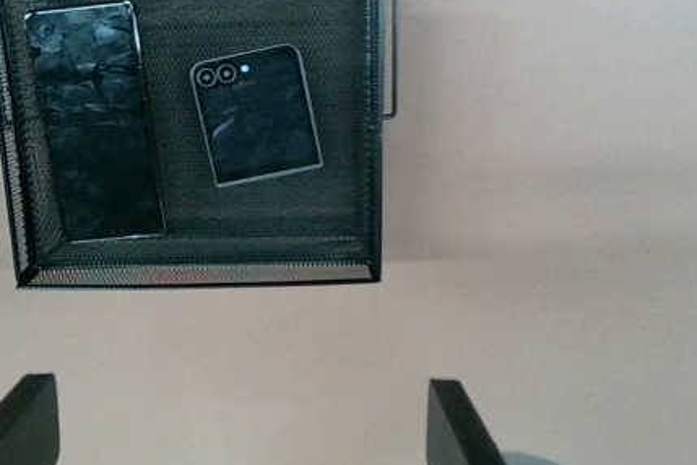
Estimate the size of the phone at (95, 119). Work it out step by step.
True size ≈ 16.9 cm
Opposite edges: (79, 6), (112, 238)
Apparent size = √((112 − 79)² + (238 − 6)²) = 234 px
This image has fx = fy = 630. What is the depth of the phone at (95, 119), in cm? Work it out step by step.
Distance from the camera = focal length × true size / apparent size = 630 × 16.9 / 234 = 45.5 cm
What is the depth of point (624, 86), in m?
0.537
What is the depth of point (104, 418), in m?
0.610
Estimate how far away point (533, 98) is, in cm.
54.0
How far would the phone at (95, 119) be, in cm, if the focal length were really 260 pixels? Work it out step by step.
Distance from the camera = focal length × true size / apparent size = 260 × 16.9 / 234 = 18.8 cm
